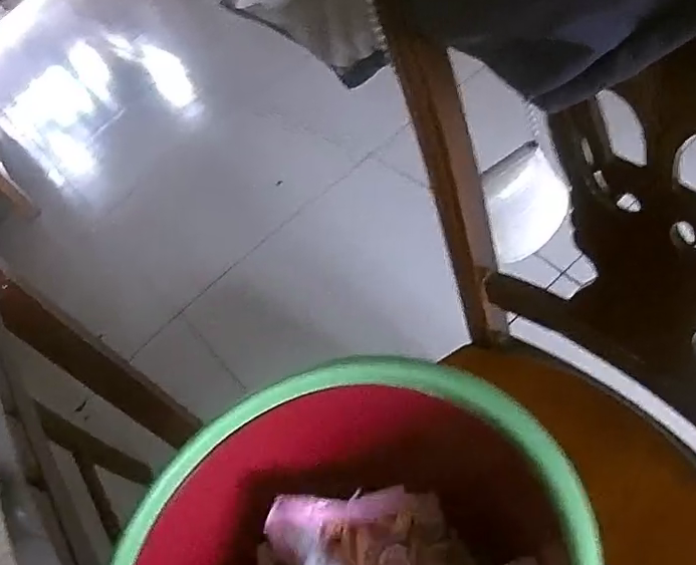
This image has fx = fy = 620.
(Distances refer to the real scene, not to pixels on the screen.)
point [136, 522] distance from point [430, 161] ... 13 inches
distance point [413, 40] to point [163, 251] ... 49 inches
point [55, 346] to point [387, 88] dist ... 46 inches
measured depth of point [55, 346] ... 31 inches
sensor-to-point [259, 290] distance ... 52 inches
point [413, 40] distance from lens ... 15 inches
